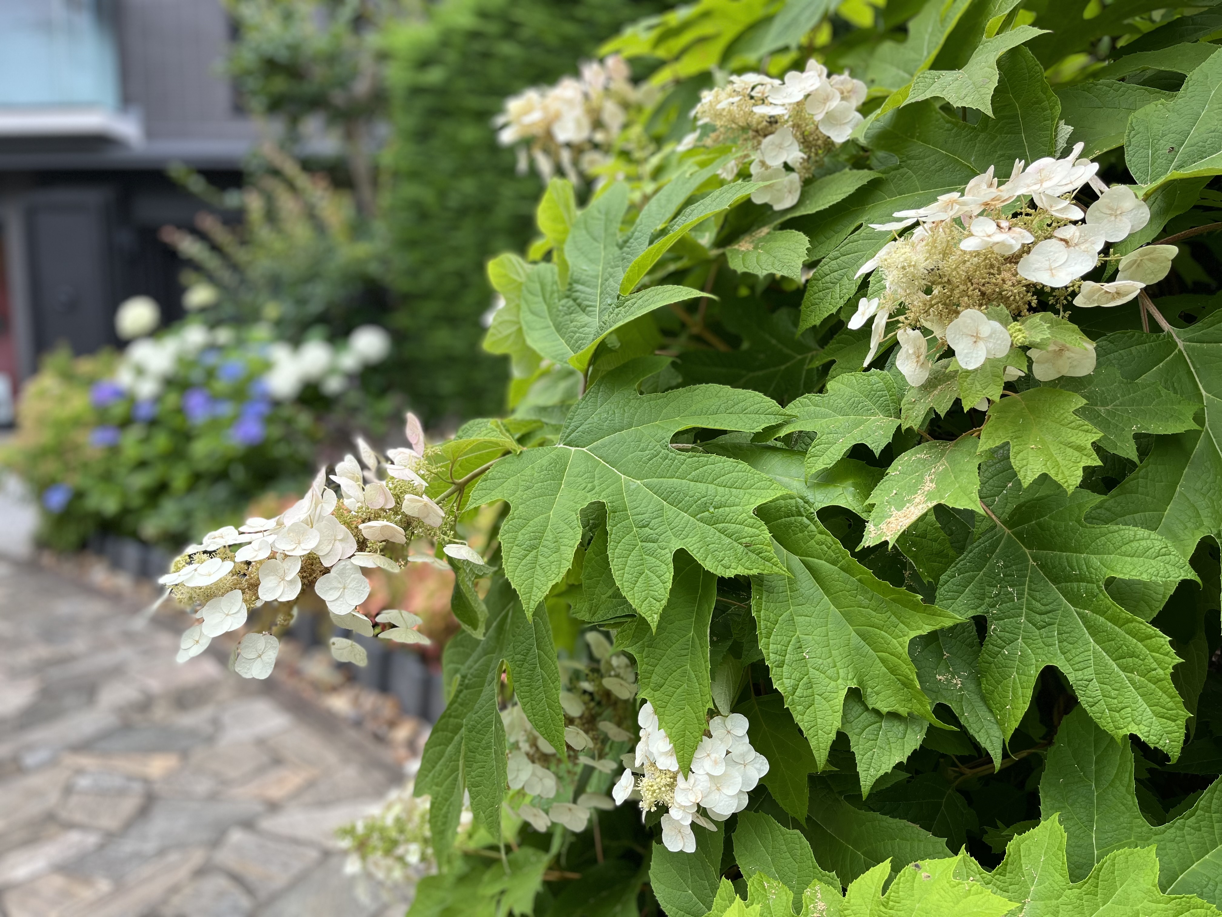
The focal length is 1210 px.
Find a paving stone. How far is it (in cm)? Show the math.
Location: (189, 821)
Endpoints: (124, 835), (264, 807)
Apparent size = √((264 − 124)² + (835 − 807)²) = 143 px
Actual size ≈ 23.6 cm
Depth = focal length × actual size ÷ apparent size = 1210 × 23.6 ÷ 143 = 199.7 cm
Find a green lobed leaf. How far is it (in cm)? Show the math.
Location: (636, 488)
Endpoints: (474, 503), (782, 419)
Apparent size = √((782 − 474)² + (503 − 419)²) = 319 px
Actual size ≈ 17.2 cm
Depth = focal length × actual size ÷ apparent size = 1210 × 17.2 ÷ 319 = 65.2 cm
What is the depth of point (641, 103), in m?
1.148
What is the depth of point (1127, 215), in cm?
61.5
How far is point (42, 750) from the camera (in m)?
2.258
